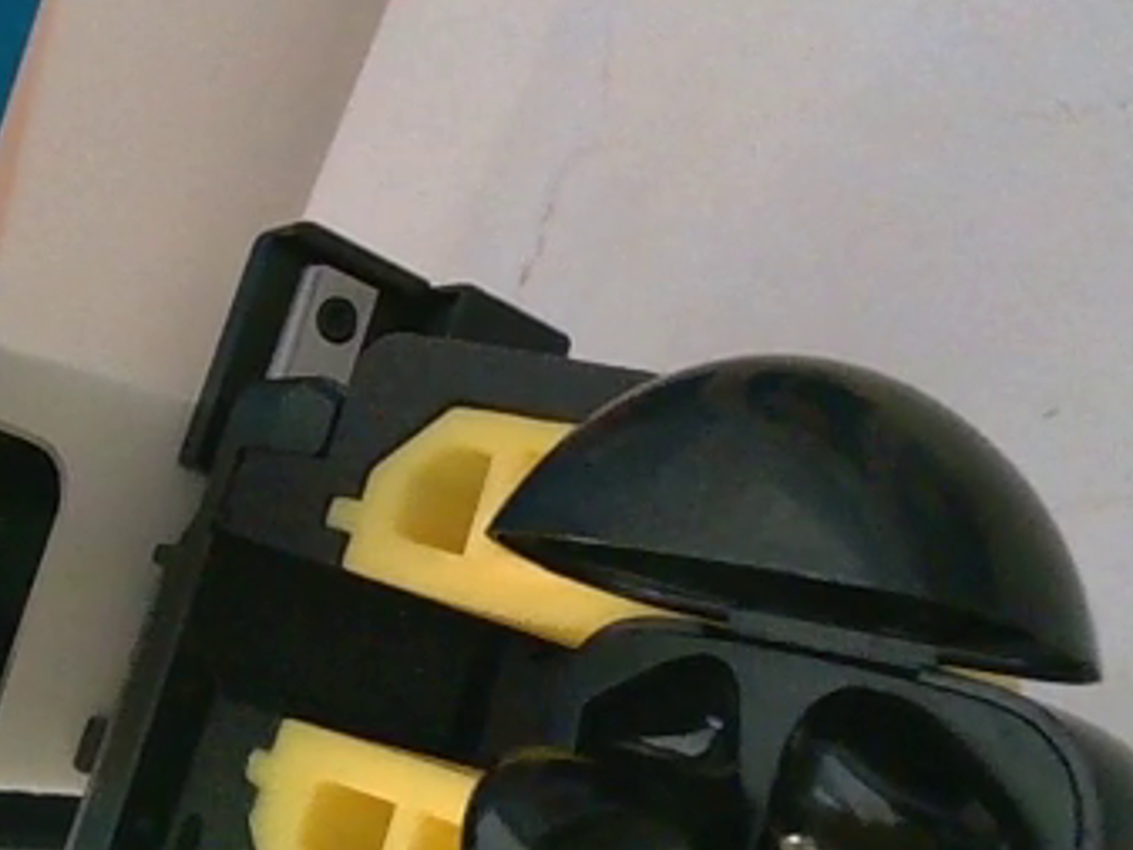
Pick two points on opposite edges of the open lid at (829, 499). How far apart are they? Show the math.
Actual span ≈ 3.6 cm
Edge pixels: (557, 446), (1065, 545)
Apparent span = √((1065 − 557)² + (545 − 446)²) = 518 px
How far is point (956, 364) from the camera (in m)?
0.304
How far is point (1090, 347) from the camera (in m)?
0.277
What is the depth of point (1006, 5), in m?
0.313
